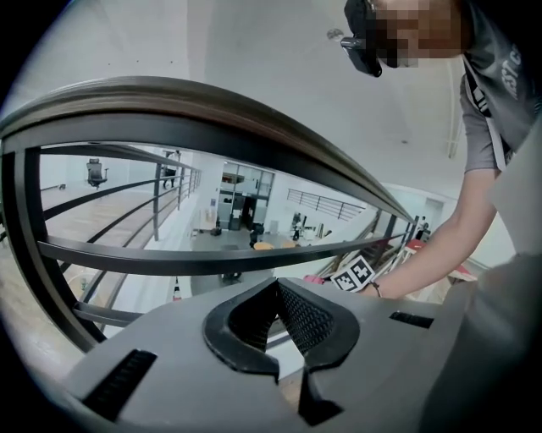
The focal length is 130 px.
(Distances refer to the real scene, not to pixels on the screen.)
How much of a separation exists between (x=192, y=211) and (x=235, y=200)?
6006mm

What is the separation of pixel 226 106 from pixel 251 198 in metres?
8.896

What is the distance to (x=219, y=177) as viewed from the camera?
7.026m

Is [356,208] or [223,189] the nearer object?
[356,208]

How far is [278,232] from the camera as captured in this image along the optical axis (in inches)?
403.41

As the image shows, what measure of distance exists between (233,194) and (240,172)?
1.494 metres

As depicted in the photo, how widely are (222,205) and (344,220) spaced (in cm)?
709.3

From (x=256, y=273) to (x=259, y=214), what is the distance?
4988 mm

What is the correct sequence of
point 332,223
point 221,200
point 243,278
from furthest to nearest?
point 221,200
point 332,223
point 243,278

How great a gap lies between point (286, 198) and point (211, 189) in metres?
5.394

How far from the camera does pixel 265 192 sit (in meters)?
9.133

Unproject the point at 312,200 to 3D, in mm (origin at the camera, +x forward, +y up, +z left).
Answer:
(7439, 946, -2202)

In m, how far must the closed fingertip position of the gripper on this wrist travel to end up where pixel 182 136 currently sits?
0.206

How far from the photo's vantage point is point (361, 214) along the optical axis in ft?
11.830

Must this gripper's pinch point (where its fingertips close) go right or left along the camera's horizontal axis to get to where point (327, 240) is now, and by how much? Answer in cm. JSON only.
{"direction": "right", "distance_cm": 125.7}

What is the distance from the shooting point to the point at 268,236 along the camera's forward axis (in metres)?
9.358

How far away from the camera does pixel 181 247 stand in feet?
4.263

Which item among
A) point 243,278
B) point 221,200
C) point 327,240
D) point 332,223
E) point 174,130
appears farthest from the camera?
point 221,200

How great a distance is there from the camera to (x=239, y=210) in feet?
27.992

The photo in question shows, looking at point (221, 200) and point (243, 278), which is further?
point (221, 200)

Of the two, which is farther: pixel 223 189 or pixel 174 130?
pixel 223 189

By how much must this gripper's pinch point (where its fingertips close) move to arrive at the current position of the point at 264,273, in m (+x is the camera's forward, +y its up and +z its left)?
(5.189, -2.482, 0.503)

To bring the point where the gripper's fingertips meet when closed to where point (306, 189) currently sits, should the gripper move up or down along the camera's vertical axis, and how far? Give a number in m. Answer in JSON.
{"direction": "up", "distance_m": 1.781}

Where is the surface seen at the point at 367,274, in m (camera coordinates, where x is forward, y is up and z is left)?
(0.271, -0.151, -0.233)

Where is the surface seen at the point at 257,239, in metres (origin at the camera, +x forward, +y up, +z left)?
(6.599, -1.262, 0.993)

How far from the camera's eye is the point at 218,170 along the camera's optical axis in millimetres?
6885

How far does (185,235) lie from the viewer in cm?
154.3
